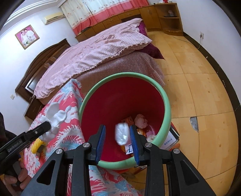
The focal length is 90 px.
Question: Pick the nearer of the spot at (91, 57) and the box near (171, 138). Reply in plain English.
Answer: The box near (171, 138), I think.

Question: Depth reading at the spot at (80, 40)? Reply in plain English.
Answer: Looks like 254.3cm.

Question: Which has the larger distance to the camera, the spot at (93, 151) or the bin near (165, 96)? Reply in plain English.
Answer: The more distant is the bin near (165, 96).

Question: Need to know how much deeper the spot at (108, 66) is than the spot at (72, 154). Reply in plain English.
Answer: Approximately 48.4cm.

Question: Would the spot at (181, 43) be more than 200cm from the camera in this shot? Return a boolean.
Answer: False

